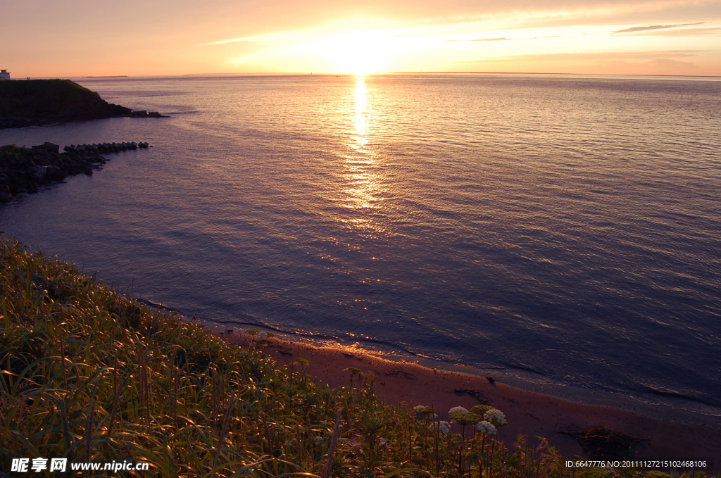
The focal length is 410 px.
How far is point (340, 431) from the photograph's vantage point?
5742mm

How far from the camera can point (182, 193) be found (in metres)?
28.2

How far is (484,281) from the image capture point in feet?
52.5

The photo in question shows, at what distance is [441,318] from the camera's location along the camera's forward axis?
1387 centimetres

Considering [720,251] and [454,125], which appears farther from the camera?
[454,125]

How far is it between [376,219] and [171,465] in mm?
19392

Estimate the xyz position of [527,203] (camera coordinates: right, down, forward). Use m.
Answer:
(10.01, -2.11, 24.48)

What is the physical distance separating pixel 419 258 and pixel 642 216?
43.9 feet

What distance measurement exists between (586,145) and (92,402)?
1863 inches

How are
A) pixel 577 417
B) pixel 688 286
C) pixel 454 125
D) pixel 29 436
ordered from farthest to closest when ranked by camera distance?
pixel 454 125, pixel 688 286, pixel 577 417, pixel 29 436

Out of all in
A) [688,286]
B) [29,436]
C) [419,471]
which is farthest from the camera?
[688,286]

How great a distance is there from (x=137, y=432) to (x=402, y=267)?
553 inches

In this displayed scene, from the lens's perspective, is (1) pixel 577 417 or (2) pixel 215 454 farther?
(1) pixel 577 417

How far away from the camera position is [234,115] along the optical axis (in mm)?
77125

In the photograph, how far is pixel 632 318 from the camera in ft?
44.6

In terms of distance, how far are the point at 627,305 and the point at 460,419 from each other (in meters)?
12.1

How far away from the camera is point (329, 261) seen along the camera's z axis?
1791 centimetres

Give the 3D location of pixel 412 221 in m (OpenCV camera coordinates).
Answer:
(2.86, -0.96, 22.27)

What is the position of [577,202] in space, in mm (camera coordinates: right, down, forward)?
(13004, -2199, 24562)

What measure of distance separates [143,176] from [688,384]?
3567 centimetres

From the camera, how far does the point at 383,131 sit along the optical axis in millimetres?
56000

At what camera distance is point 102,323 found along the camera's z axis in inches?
295

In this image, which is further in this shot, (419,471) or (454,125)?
(454,125)
